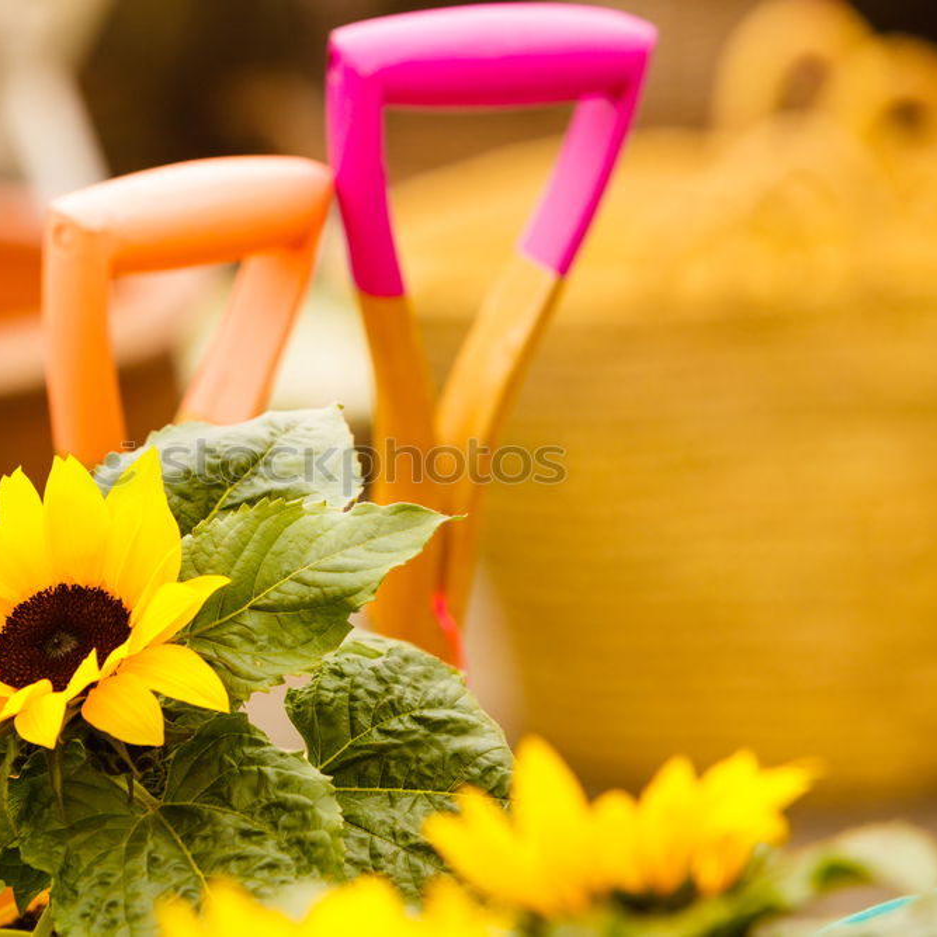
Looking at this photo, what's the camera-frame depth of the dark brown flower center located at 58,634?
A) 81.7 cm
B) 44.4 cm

A

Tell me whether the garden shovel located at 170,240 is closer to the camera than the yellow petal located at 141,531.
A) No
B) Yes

A

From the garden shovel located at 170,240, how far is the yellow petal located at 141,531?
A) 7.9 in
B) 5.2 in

A

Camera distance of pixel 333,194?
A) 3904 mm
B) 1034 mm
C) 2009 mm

B

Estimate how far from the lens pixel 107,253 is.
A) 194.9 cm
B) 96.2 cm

B

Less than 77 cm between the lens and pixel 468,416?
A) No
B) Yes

A

